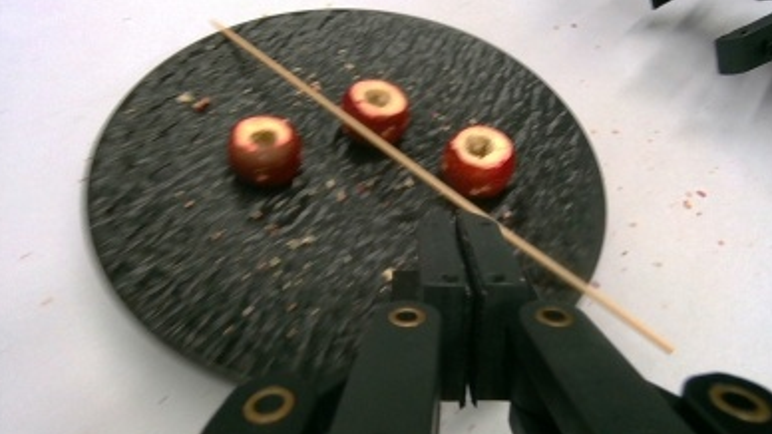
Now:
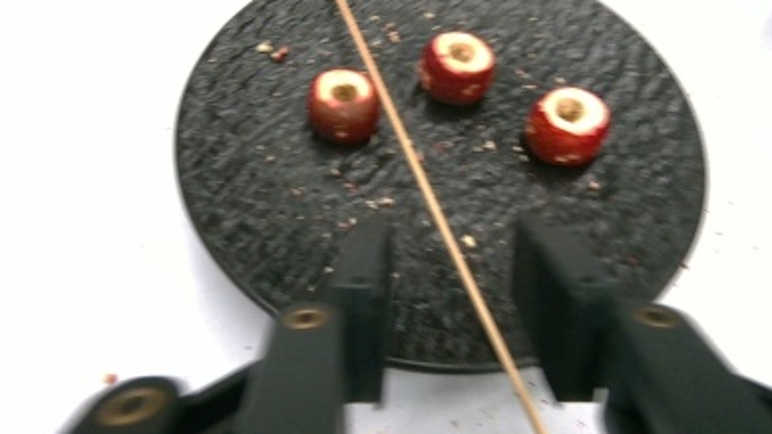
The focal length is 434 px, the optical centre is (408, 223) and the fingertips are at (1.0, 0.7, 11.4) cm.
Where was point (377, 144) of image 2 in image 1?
[299, 186]
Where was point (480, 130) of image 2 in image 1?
[399, 169]
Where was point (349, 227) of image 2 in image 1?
[269, 268]
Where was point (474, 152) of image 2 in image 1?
[394, 189]
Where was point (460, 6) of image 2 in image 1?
[378, 58]
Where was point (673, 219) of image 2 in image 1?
[579, 241]
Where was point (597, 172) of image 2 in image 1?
[511, 203]
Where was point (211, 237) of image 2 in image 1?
[122, 285]
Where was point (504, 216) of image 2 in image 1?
[424, 248]
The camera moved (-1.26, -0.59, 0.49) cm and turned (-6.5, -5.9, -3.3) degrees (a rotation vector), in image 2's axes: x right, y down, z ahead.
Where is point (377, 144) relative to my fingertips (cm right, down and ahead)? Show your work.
Same point in image 1: (299, 186)
Lens distortion: small
Corrected for the turn = (299, 186) rotated by (6.5, 5.9, 3.3) degrees = (348, 132)
Parallax in x = 348 − 377 = -29 px
Pixels from centre = 348 − 408 = -60 px
Depth = (focal length × move right − pixels from centre × move ahead) / parallax = (434 × (-1.26) − (-60) × 0.49) / (-29) = (-546.84 − (-29.4)) / (-29) = -517.44 / (-29) = 17.8 cm
Right of the camera = (x − centre x) × depth / focal length = (377 − 408) × 17.8 / 434 = -1.3 cm
Down from the camera = (y − centre y) × depth / focal length = (144 − 223) × 17.8 / 434 = -3.2 cm
From the fingertips = (right, down, depth) − fingertips = (-1.3, -3.2, 17.8) − (1.0, 0.7, 11.4) = (-2.3, -3.9, 6.4) cm
If I closed now, would that point be between the fingertips? no
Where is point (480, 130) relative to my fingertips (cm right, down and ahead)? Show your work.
Same point in image 1: (399, 169)
Lens distortion: small
Corrected for the turn = (399, 169) rotated by (6.5, 5.9, 3.3) degrees = (449, 119)
Parallax in x = 449 − 480 = -31 px
Pixels from centre = 449 − 408 = 41 px
Depth = (focal length × move right − pixels from centre × move ahead) / parallax = (434 × (-1.26) − 41 × 0.49) / (-31) = (-546.84 − 20.09) / (-31) = -566.93 / (-31) = 18.3 cm
Right of the camera = (x − centre x) × depth / focal length = (480 − 408) × 18.3 / 434 = 3.0 cm
Down from the camera = (y − centre y) × depth / focal length = (130 − 223) × 18.3 / 434 = -3.9 cm
From the fingertips = (right, down, depth) − fingertips = (3.0, -3.9, 18.3) − (1.0, 0.7, 11.4) = (2.0, -4.6, 6.9) cm
If I closed now, would that point be between the fingertips? no
